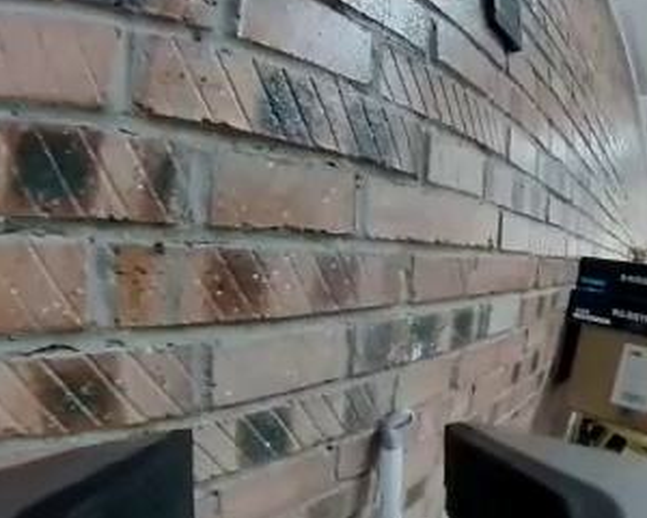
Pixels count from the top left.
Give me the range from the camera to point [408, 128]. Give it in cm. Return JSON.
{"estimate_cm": 27.3}
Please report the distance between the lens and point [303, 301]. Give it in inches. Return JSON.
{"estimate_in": 9.1}
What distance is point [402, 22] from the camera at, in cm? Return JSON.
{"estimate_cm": 25.5}
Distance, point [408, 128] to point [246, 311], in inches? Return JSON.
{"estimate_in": 8.1}
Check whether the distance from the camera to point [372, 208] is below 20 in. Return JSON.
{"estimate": true}
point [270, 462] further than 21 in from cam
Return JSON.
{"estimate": false}
